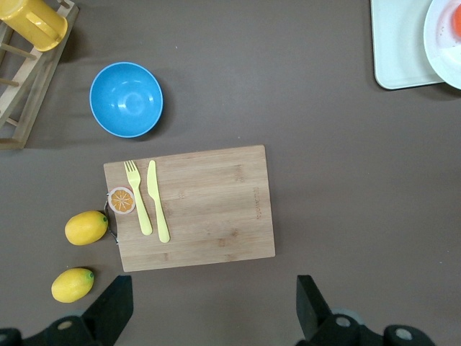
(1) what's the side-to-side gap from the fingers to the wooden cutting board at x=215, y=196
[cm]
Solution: It's 2.7 centimetres to the left.
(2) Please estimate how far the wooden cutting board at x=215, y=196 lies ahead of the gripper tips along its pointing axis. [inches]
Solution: 16.3 inches from the fingertips.
